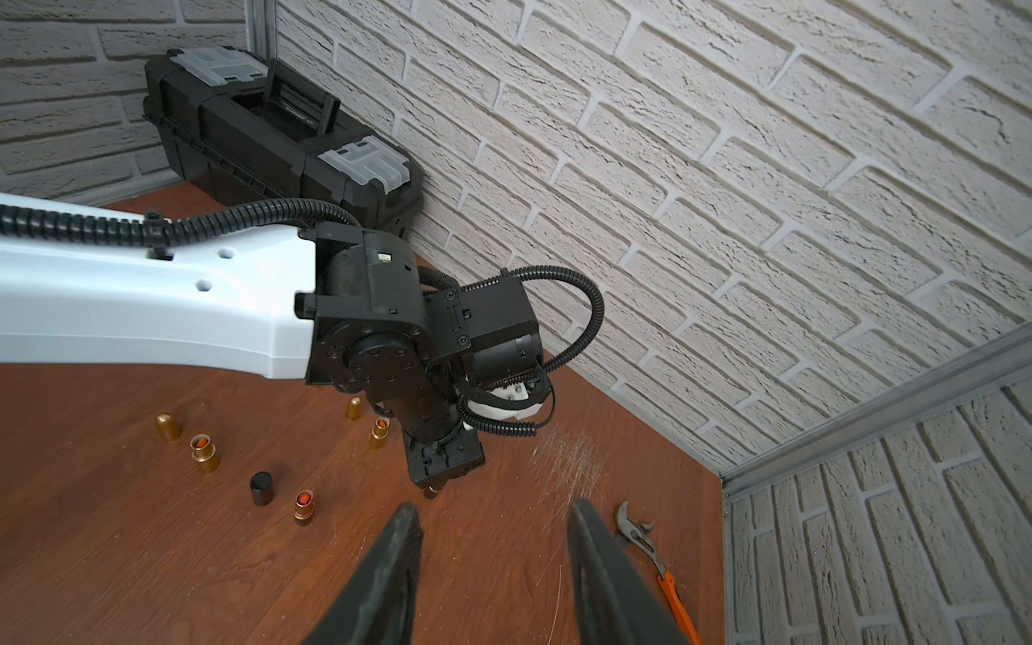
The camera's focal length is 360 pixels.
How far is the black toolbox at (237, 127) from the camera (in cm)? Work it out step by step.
True size ≈ 42.1 cm
Edge pixels: (144, 111), (412, 159)
Apparent size = √((412 − 144)² + (159 − 111)²) = 272 px
Distance from the camera = focal length × true size ÷ apparent size = 360 × 42.1 ÷ 272 = 55.7 cm
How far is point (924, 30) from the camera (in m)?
0.361
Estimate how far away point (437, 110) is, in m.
0.626
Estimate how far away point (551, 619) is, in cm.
44.9
